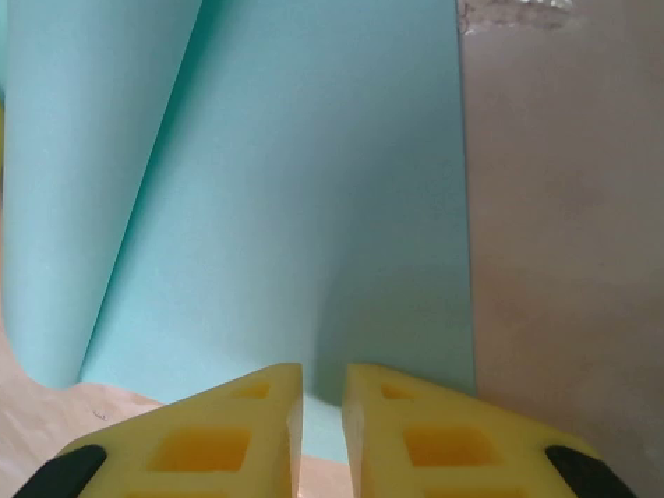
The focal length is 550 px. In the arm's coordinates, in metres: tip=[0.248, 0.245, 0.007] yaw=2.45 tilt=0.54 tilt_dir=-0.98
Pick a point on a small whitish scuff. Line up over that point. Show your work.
Small whitish scuff: pixel (514, 2)
Going straight down, the gripper lands at: (331, 386)
Gap right in the picture ≈ 0.025 m
Gap up in the picture ≈ 0.062 m
Picture right, in the arm's axes = (cos(yaw), sin(yaw)) = (cos(2.45), sin(2.45)) = (-0.770, 0.638)
Picture up, in the arm's axes = (-sin(yaw), cos(yaw)) = (-0.638, -0.770)
Move = gap right × picture right + gap up × picture up = 0.025 × (-0.770, 0.638) + 0.062 × (-0.638, -0.770) = (-0.059, -0.032) m
New position = tip + move = (0.248, 0.245) + (-0.059, -0.032) = (0.189, 0.213) m
Distance to move = √((-0.059)² + (-0.032)²) = 0.067 m
Lined up to begin with (within 0.02 m)? 0.067 ≥ 0.02, so no
